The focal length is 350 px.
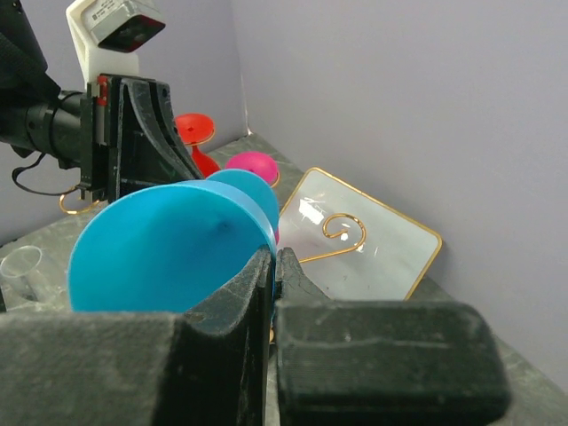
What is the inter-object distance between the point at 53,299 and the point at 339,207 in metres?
0.528

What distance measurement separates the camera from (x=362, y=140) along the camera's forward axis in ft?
2.262

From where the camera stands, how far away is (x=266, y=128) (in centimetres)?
97.5

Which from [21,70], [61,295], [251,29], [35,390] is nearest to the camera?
[35,390]

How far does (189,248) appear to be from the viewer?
0.620ft

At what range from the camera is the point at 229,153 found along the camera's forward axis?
0.975 m

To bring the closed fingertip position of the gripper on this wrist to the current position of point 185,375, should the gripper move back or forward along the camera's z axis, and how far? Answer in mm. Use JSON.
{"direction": "back", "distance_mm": 110}

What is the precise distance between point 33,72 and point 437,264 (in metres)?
0.675

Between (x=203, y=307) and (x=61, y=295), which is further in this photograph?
(x=61, y=295)

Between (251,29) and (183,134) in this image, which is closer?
(183,134)

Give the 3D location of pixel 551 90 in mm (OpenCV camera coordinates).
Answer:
(295, -136, 391)

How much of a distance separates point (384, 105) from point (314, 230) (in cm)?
26.7

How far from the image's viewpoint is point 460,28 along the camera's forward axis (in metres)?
0.441

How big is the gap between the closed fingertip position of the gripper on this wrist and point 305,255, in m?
0.547

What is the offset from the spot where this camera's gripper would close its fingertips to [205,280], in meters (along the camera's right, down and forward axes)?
(-0.044, 0.022, 0.042)

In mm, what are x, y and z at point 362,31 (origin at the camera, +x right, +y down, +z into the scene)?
(117, -292, 565)

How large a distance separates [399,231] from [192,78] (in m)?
0.609

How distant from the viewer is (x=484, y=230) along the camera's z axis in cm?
55.6

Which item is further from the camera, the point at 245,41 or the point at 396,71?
the point at 245,41

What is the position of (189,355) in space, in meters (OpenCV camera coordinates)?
(-0.012, 0.017, 0.040)

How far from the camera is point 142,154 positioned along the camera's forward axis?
277 millimetres

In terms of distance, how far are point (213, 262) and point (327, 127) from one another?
61.2 centimetres

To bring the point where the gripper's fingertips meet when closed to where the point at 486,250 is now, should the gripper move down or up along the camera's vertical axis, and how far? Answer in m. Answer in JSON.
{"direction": "down", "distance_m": 0.049}

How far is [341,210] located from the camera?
0.686 m

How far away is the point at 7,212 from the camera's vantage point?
0.763 metres

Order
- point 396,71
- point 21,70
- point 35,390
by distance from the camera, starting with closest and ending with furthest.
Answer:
point 35,390 → point 21,70 → point 396,71
